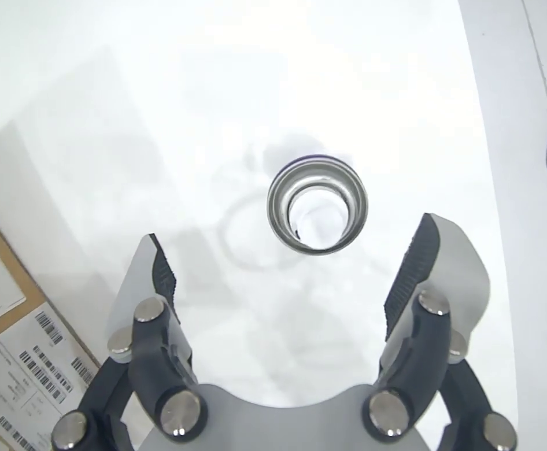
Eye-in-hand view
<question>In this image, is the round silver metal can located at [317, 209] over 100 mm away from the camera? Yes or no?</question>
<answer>Yes</answer>
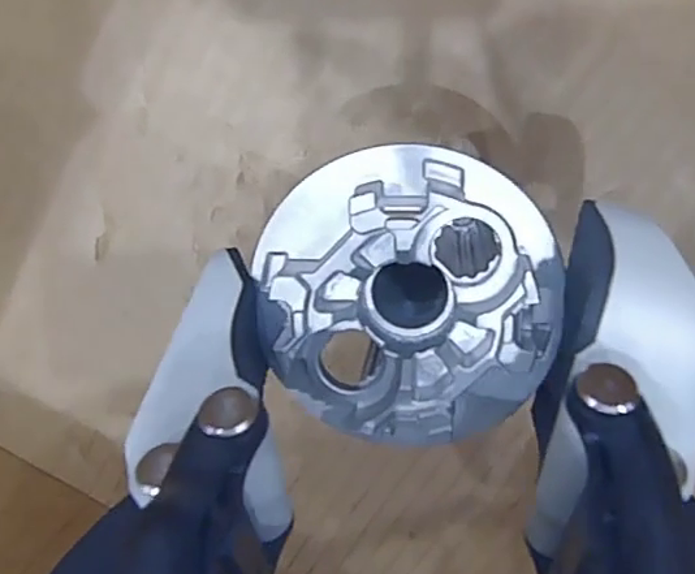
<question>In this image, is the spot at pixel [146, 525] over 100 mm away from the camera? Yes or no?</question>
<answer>No</answer>
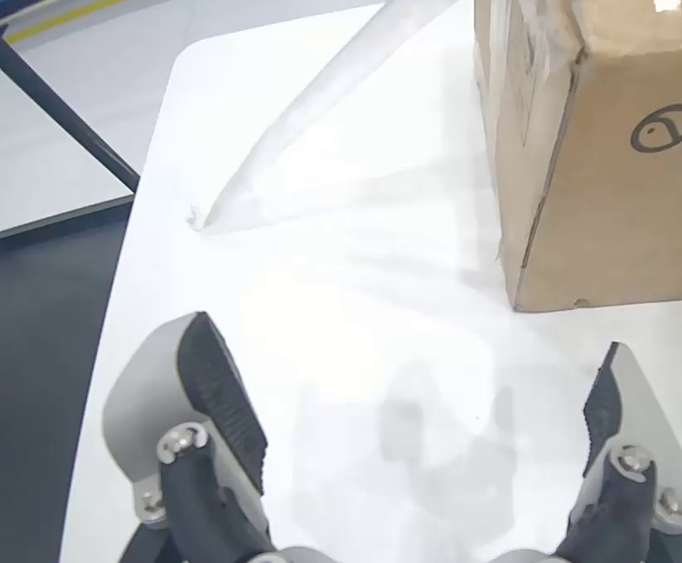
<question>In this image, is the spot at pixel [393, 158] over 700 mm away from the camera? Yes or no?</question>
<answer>No</answer>
